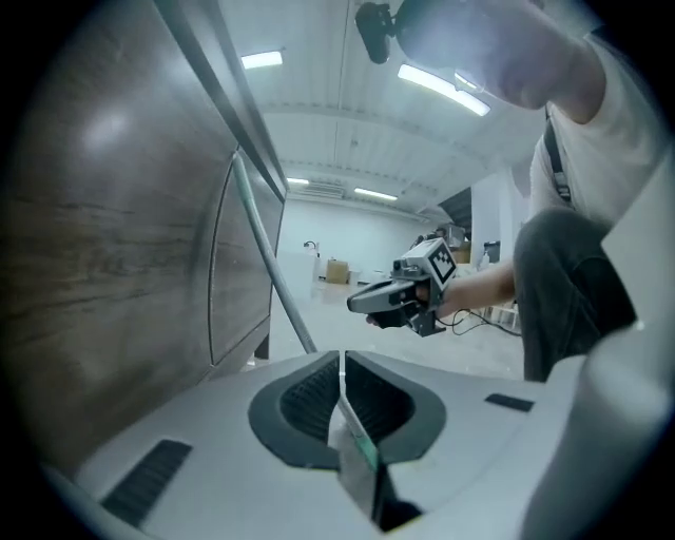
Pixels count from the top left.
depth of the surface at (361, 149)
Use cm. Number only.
297.1
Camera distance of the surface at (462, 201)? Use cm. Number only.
358.8
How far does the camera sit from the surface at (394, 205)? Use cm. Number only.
515.5
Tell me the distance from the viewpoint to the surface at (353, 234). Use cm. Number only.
531.1
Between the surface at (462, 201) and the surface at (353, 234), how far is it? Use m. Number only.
3.467
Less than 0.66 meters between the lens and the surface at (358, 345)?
no
